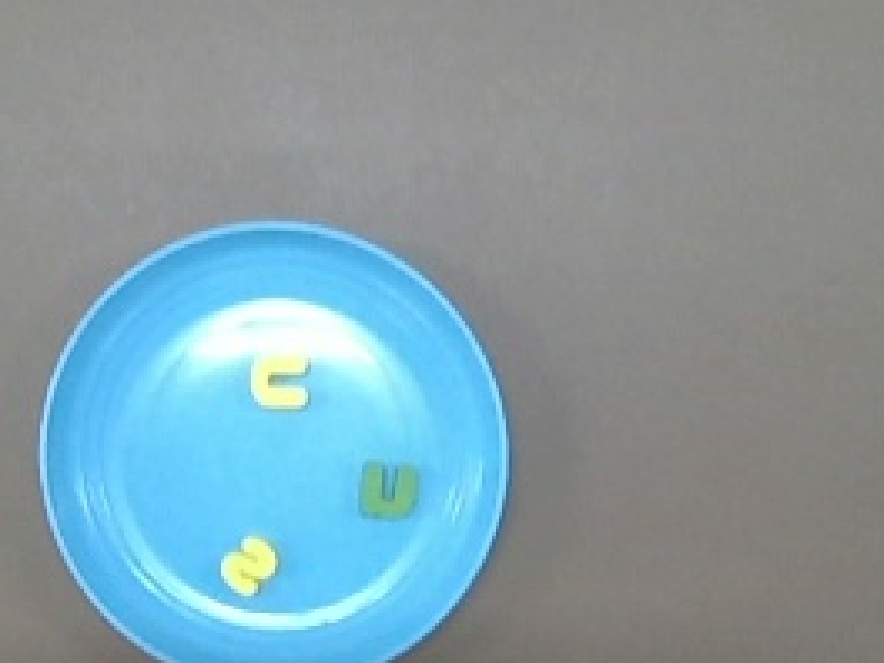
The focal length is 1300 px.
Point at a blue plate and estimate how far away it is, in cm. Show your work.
Location: (132, 393)
Edge pixels: (38, 455), (510, 455)
Apparent size = 510 - 38 = 472 px
Actual size ~ 19.8 cm
Depth = focal length * actual size / apparent size = 1300 * 19.8 / 472 = 54.5 cm
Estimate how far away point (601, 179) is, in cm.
55.6
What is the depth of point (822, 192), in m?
0.555
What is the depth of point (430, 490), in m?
0.563
